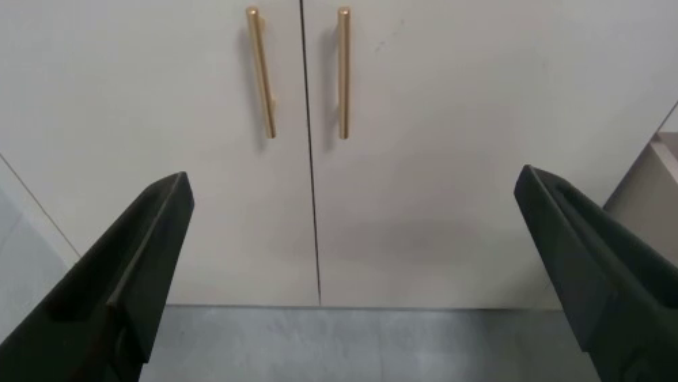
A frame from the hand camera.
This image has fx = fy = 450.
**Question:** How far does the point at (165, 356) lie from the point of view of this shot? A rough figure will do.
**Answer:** It's 32 inches away.

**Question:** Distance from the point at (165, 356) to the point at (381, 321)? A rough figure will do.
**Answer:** ~17 inches

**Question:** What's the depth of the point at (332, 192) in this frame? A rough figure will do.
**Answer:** Close to 21 inches.

